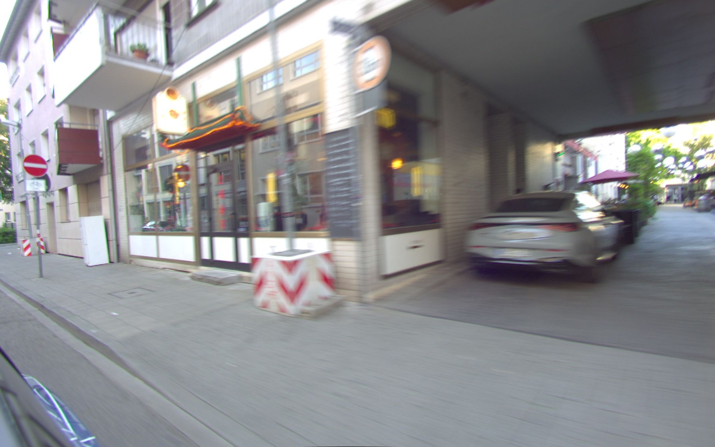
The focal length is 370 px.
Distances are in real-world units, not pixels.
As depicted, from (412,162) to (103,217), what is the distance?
10301 mm

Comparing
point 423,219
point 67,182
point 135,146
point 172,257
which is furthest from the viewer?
point 67,182

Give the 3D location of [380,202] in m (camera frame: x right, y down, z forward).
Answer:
(0.41, -0.28, 5.36)

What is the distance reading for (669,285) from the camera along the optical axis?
528 cm

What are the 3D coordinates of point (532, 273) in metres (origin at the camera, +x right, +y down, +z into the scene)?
(2.58, 0.71, 5.31)

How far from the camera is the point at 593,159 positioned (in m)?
22.4

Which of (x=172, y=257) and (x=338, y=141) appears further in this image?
(x=172, y=257)

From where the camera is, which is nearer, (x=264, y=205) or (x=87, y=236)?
(x=264, y=205)

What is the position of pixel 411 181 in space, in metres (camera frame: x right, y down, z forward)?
(1.17, -0.78, 7.30)

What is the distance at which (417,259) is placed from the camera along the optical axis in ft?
20.2

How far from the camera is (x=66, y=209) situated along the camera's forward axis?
15.8 metres

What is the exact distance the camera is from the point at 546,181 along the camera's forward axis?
1315 centimetres

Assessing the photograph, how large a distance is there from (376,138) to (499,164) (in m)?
6.28

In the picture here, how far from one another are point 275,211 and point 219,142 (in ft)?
6.03

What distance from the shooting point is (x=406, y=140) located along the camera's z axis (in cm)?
732

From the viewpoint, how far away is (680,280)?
551 centimetres

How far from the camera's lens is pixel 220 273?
24.6 ft

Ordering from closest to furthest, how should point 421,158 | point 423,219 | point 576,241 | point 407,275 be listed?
point 576,241, point 407,275, point 421,158, point 423,219

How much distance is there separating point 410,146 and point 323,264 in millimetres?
2966

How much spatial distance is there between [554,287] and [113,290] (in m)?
7.91

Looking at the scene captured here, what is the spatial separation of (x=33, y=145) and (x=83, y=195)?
9159mm

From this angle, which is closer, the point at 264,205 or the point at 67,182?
the point at 264,205

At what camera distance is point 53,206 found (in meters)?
17.6
